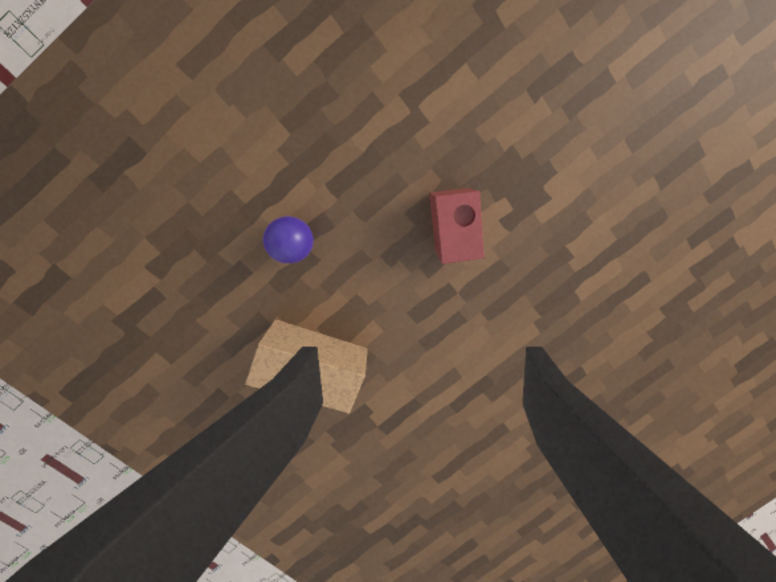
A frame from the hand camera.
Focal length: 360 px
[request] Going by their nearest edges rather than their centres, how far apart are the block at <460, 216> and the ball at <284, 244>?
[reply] 0.114 m.
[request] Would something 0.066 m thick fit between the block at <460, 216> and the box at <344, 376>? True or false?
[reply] True.
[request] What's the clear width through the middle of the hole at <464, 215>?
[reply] 0.019 m.
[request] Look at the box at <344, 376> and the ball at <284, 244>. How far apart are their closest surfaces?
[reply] 0.069 m.
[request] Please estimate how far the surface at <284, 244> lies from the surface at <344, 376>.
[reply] 0.133 m.
